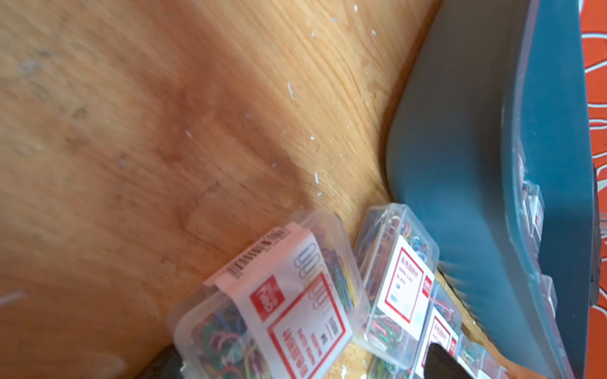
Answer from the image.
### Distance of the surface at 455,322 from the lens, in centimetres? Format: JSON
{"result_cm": 19.0}

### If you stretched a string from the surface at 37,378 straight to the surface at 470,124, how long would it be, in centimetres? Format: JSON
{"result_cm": 16.1}

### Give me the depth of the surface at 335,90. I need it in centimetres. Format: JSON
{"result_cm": 14.8}

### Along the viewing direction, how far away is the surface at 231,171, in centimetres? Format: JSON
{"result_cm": 10.9}

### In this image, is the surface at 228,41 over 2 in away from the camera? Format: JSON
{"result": true}

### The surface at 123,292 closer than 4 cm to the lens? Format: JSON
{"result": false}

